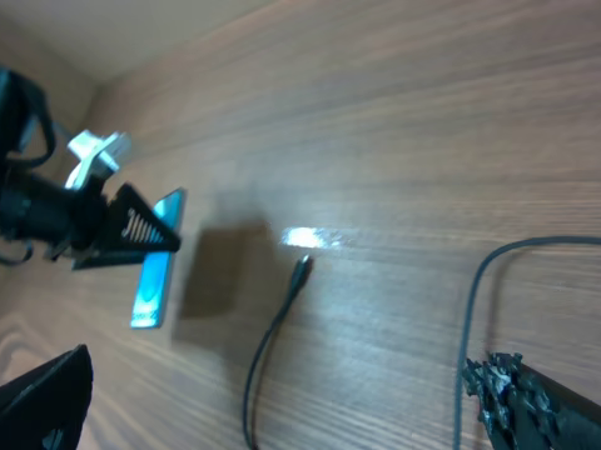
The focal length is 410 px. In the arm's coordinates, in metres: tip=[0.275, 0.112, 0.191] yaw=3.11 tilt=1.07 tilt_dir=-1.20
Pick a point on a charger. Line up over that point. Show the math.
Charger: pixel (299, 275)
Going straight down, the gripper lands at: (484, 421)
Gap right in the image: about -0.130 m
Gap up in the image: about 0.121 m
Image right, in the arm's axes = (cos(yaw), sin(yaw)) = (cos(3.11), sin(3.11)) = (-1.000, 0.032)
Image up, in the arm's axes = (-sin(yaw), cos(yaw)) = (-0.032, -1.000)
Move = gap right * image right + gap up * image up = -0.130 * (-1.000, 0.032) + 0.121 * (-0.032, -1.000) = (0.126, -0.125) m
New position = tip + move = (0.275, 0.112) + (0.126, -0.125) = (0.401, -0.013) m
Length of the move = sqrt(0.126^2 + (-0.125)^2) = 0.177 m
Already lined up (within 0.02 m)? 0.177 >= 0.02, so no
